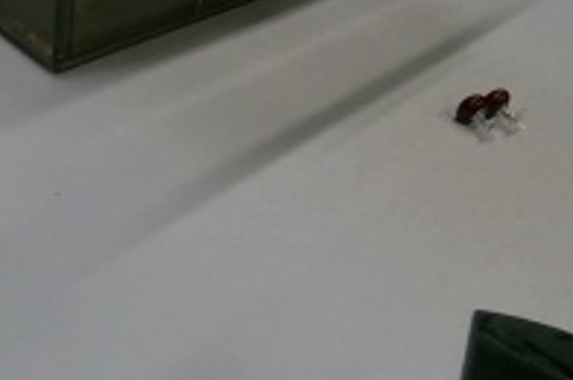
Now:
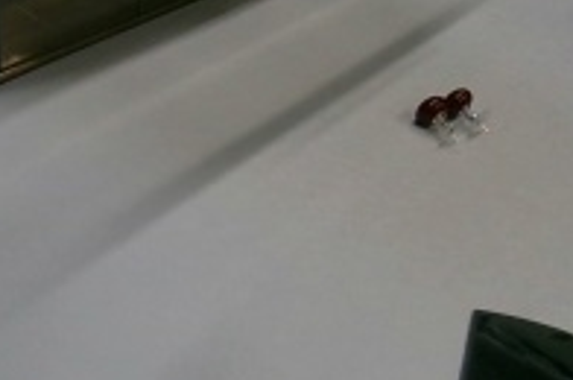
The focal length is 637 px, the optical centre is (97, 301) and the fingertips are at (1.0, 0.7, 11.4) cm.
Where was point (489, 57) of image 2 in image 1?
[524, 62]
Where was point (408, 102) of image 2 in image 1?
[450, 100]
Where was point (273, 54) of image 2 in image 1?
[321, 53]
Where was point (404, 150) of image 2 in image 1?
[444, 145]
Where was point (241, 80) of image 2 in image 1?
[292, 75]
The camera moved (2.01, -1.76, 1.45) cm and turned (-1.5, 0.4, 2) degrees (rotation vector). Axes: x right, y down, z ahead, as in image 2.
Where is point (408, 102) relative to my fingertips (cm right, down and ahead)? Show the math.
Match in image 1: (450, 100)
Lens distortion: small
Corrected for the turn = (450, 100) rotated by (1.5, -0.4, -2) degrees = (440, 70)
Parallax in x = 440 - 408 = 32 px
Pixels from centre = 440 - 97 = 343 px
Depth = (focal length * move right - pixels from centre * move ahead) / parallax = (637 * 2.01 - 343 * 1.45) / 32 = (1280.37 - 497.35) / 32 = 783.02 / 32 = 24.5 cm
Right of the camera = (x - centre x) * depth / focal length = (408 - 97) * 24.5 / 637 = 12.0 cm
Down from the camera = (y - centre y) * depth / focal length = (102 - 301) * 24.5 / 637 = -7.7 cm
From the fingertips = (right, down, depth) - fingertips = (12.0, -7.7, 24.5) - (1.0, 0.7, 11.4) = (11.0, -8.4, 13.1) cm
Would the fingertips close on that exact spot? no
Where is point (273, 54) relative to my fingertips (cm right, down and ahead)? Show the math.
Match in image 1: (321, 53)
Lens distortion: small
Corrected for the turn = (321, 53) rotated by (1.5, -0.4, -2) degrees = (309, 27)
Parallax in x = 309 - 273 = 36 px
Pixels from centre = 309 - 97 = 212 px
Depth = (focal length * move right - pixels from centre * move ahead) / parallax = (637 * 2.01 - 212 * 1.45) / 36 = (1280.37 - 307.4) / 36 = 972.97 / 36 = 27.0 cm
Right of the camera = (x - centre x) * depth / focal length = (273 - 97) * 27.0 / 637 = 7.5 cm
Down from the camera = (y - centre y) * depth / focal length = (54 - 301) * 27.0 / 637 = -10.5 cm
From the fingertips = (right, down, depth) - fingertips = (7.5, -10.5, 27.0) - (1.0, 0.7, 11.4) = (6.5, -11.2, 15.6) cm
Would the fingertips close on that exact spot? no
